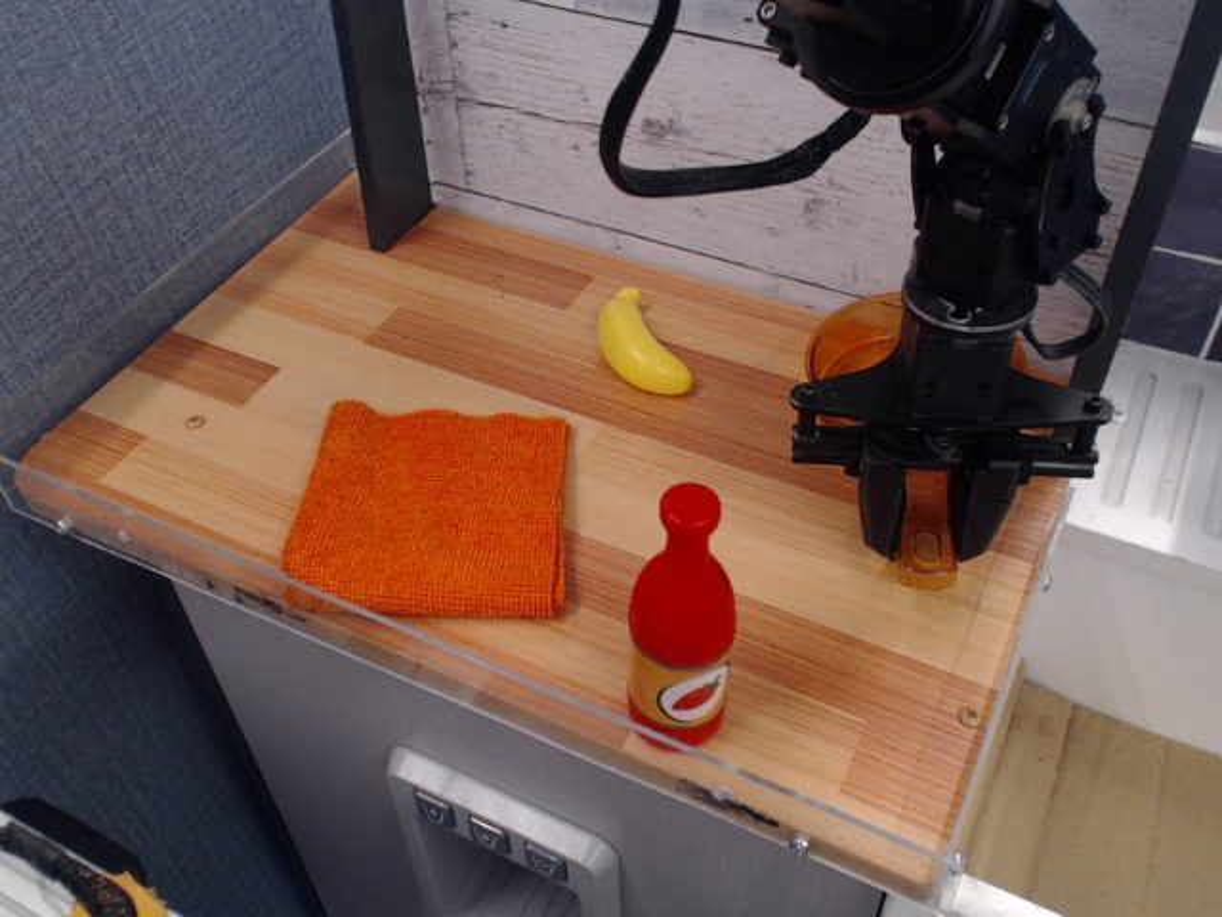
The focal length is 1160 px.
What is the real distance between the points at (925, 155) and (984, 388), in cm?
7.8
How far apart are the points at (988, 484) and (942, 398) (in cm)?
3.9
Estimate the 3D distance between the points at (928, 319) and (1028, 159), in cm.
6.0
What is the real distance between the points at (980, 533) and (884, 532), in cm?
3.3
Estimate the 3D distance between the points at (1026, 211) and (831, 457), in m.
0.113
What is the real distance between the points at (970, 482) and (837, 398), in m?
0.064
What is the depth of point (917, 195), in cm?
34.8
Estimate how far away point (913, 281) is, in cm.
36.3
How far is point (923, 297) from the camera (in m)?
0.357
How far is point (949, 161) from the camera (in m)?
0.353
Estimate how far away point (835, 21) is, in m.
0.227
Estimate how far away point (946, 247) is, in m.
0.345
